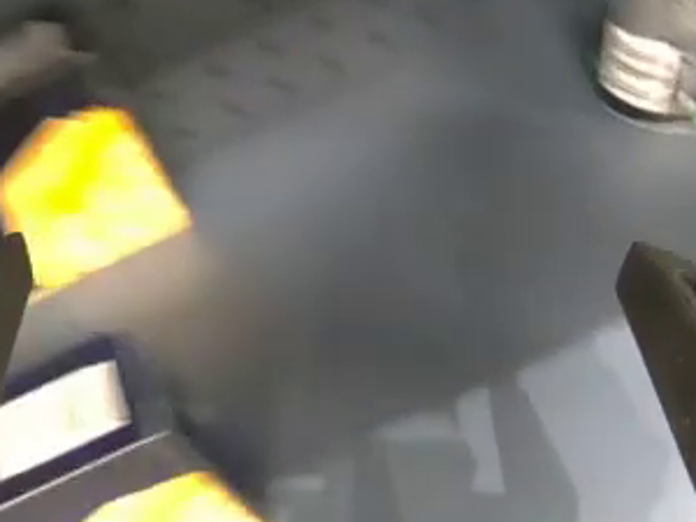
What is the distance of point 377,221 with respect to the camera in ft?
0.97

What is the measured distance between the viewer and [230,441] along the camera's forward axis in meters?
0.26

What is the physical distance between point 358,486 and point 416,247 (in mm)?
93

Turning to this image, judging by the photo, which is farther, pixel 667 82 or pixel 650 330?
pixel 667 82

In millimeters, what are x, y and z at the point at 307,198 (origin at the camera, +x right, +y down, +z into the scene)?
(-17, -25, 308)

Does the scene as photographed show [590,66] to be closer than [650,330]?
No

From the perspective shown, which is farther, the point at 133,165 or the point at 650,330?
the point at 133,165

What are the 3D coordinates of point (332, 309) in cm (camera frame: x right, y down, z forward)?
(-0.6, 1.8, 27.8)

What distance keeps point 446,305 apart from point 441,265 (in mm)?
17

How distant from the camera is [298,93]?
0.32m

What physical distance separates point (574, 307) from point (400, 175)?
0.09 meters

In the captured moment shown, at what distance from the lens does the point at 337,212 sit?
303 millimetres

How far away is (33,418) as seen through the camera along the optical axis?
16.6cm

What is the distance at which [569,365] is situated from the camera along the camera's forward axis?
10.16 inches

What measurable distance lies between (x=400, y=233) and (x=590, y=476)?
110 mm

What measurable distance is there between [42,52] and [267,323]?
0.12 metres

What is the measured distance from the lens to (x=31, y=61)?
0.777 feet

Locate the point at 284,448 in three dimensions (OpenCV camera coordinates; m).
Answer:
(-0.022, 0.063, 0.252)

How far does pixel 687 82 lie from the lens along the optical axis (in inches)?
11.62

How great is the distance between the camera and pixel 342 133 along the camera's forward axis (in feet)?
1.07

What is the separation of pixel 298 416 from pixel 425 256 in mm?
77
